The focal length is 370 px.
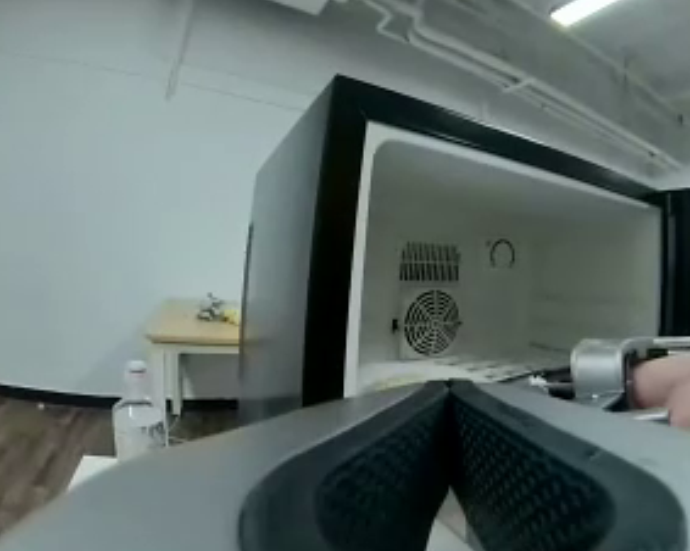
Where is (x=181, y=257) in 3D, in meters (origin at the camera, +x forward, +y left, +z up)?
(2.304, 1.015, 0.092)

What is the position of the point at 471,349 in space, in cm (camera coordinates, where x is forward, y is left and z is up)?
(46.2, -16.0, -10.1)

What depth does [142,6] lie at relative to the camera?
1971mm

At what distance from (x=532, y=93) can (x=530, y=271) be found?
10.369ft

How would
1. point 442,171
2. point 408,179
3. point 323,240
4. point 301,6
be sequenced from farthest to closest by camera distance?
point 301,6 → point 408,179 → point 442,171 → point 323,240

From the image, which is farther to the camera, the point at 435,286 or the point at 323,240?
the point at 435,286

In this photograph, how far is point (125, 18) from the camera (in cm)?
195.2

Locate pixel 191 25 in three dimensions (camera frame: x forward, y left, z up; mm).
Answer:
(2111, 1109, 1587)

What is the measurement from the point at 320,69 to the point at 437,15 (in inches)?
41.87

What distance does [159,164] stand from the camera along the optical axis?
86.24 inches

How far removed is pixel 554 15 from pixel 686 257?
7.734ft

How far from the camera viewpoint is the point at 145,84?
2079 millimetres

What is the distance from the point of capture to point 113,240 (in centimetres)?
214.4

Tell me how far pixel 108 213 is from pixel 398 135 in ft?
7.955

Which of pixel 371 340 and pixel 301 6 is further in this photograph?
pixel 301 6

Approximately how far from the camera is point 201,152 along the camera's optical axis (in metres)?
2.269

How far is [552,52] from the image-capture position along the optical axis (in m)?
2.855

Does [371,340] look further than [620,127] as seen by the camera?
No

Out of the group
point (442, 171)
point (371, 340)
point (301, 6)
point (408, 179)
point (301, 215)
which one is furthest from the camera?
point (301, 6)

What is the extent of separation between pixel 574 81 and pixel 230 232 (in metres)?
3.631

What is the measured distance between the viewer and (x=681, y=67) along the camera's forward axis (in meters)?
2.618

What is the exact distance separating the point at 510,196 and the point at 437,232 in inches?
5.36

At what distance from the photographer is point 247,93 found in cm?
231.1
